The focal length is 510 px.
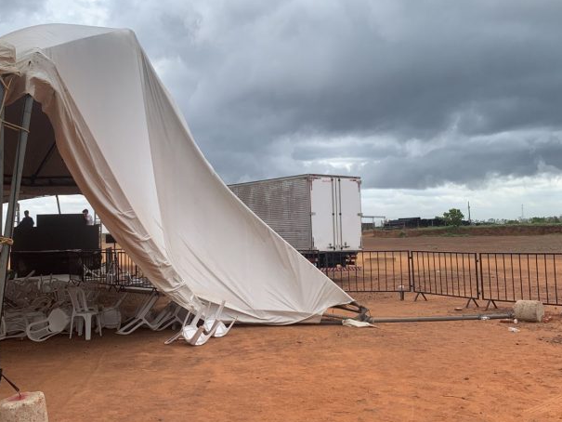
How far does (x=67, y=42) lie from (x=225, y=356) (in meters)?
4.46

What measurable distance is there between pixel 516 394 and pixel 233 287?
436cm

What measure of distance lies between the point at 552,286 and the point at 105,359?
13.0 m

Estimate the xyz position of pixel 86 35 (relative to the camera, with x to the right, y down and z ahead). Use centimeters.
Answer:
(-264, -238, 666)

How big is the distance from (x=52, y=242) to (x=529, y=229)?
36.8 metres

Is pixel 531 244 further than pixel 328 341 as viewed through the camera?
Yes

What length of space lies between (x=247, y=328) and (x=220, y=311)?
64 centimetres

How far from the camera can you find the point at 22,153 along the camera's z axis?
3951 mm

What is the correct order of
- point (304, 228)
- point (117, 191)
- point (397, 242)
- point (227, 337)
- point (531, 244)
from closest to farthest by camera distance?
1. point (117, 191)
2. point (227, 337)
3. point (304, 228)
4. point (531, 244)
5. point (397, 242)

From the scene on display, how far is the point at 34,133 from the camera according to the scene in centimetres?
1024

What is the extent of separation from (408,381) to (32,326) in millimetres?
5483

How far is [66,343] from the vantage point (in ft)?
23.7

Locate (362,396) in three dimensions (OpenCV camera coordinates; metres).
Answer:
(0.76, 1.74, 4.87)

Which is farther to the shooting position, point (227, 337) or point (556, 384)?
point (227, 337)

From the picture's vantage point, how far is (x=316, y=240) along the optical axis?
624 inches

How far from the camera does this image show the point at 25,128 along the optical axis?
401 centimetres

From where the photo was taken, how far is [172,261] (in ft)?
24.7

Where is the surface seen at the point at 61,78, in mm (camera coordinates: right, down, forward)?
(-2392, -1445, 5330)

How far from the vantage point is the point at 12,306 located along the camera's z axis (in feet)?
27.5

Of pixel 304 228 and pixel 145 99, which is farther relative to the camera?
pixel 304 228

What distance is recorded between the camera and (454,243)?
3460cm

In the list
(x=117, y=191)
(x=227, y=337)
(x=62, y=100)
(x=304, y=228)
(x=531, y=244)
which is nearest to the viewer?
(x=62, y=100)

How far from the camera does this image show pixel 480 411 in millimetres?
4485
